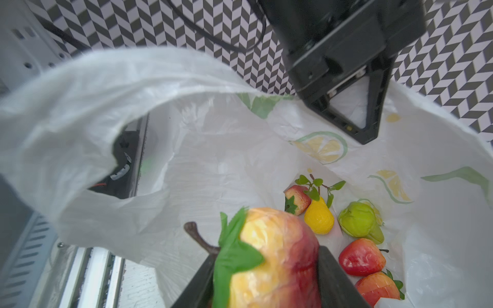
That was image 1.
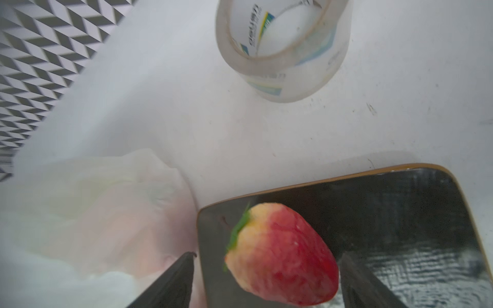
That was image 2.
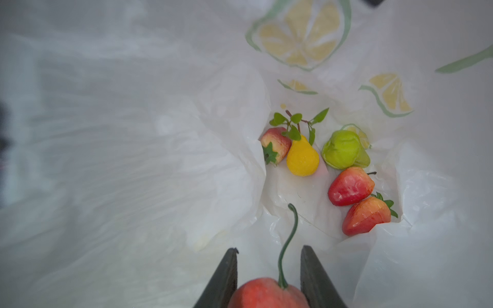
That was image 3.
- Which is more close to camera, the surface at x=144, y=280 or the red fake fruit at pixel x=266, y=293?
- The red fake fruit at pixel x=266, y=293 is closest.
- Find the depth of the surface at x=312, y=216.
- Roughly 0.288m from the viewpoint.
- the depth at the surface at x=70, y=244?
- About 0.212m.
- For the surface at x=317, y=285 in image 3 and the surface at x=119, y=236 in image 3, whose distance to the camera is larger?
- I'd go with the surface at x=119, y=236 in image 3.
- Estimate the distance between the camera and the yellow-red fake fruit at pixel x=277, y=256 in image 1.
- I'd say 0.071m.
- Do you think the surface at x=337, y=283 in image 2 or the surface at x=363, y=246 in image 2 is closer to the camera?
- The surface at x=337, y=283 in image 2, by the look of it.
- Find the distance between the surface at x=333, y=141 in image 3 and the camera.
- Its depth is about 0.313m.
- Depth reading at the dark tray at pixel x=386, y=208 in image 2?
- The camera is 0.112m from the dark tray at pixel x=386, y=208 in image 2.
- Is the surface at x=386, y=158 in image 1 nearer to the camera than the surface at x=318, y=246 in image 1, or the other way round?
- That would be the surface at x=318, y=246 in image 1.
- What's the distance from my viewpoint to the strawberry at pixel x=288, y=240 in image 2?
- It's roughly 0.098m from the lens.
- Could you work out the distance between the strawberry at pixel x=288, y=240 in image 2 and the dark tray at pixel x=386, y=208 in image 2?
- About 0.069m apart.
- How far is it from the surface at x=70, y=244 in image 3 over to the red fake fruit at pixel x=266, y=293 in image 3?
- That's roughly 0.275m.
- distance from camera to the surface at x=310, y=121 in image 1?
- Approximately 0.147m.
